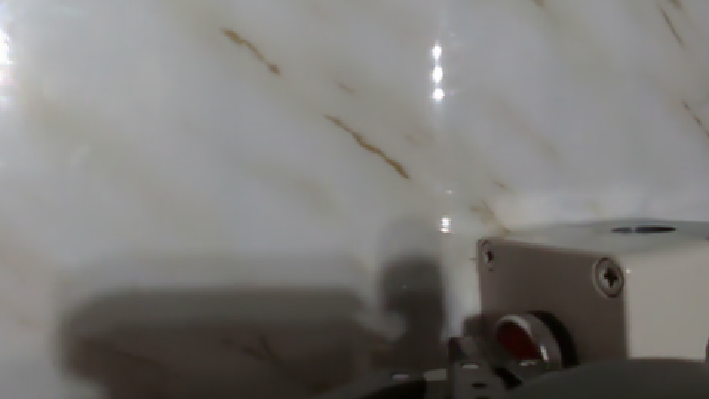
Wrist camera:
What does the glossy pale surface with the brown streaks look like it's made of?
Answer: Polished marble or tile
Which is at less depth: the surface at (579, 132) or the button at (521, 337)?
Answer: the button at (521, 337)
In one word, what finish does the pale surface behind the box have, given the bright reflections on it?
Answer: Glossy
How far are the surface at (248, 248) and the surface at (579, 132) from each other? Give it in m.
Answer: About 0.15 meters.
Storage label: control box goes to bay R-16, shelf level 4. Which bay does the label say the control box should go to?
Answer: The control box should go to bay R-16.
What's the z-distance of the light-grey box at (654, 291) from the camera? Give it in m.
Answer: Depth: 0.20 meters.
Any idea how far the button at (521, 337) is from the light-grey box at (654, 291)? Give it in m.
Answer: Straight line: 0.04 meters.
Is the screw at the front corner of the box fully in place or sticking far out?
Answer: Fully in place
